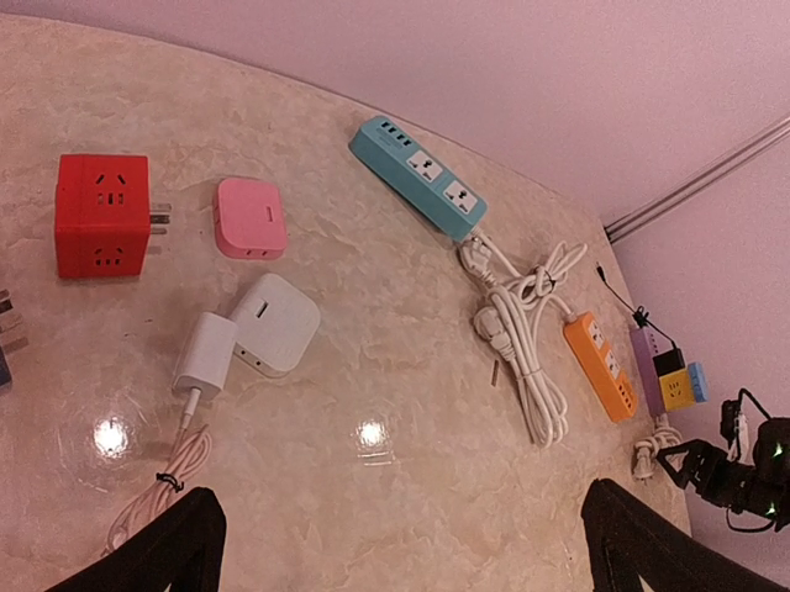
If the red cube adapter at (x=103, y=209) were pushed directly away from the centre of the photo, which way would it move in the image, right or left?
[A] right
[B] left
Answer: [B]
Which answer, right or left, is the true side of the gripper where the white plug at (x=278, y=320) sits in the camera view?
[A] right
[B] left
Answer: [B]
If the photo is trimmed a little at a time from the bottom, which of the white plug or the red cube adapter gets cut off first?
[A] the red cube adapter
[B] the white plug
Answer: [B]
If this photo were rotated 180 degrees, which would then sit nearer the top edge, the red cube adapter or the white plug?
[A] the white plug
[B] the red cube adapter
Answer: [A]
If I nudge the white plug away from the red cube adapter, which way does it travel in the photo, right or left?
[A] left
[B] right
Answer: [B]
